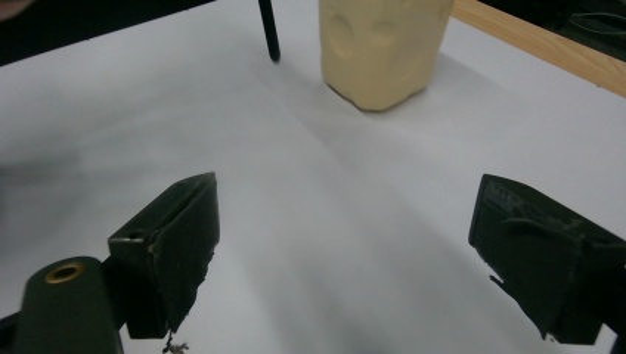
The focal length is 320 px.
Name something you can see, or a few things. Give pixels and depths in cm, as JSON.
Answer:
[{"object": "cup", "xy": [380, 49], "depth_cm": 22.7}]

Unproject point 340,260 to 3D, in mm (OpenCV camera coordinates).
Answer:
(18, 53, 204)

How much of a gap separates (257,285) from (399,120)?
179mm

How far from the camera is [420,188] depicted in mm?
234

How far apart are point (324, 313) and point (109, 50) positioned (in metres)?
0.38

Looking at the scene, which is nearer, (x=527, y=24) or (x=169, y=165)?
(x=169, y=165)

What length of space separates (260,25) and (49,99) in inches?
9.37

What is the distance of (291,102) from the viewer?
0.30 meters

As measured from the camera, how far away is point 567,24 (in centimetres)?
151.1

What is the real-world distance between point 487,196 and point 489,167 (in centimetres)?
18.0

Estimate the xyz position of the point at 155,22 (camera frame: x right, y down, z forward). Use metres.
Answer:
(-0.200, -0.197, 0.408)

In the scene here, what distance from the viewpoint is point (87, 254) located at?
0.704ft

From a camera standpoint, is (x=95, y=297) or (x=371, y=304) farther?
(x=371, y=304)

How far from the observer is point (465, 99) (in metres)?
0.29

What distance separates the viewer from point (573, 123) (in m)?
0.27

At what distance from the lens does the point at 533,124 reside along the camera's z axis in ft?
0.88

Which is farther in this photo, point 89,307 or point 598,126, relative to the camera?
point 598,126

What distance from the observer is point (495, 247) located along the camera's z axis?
0.08m
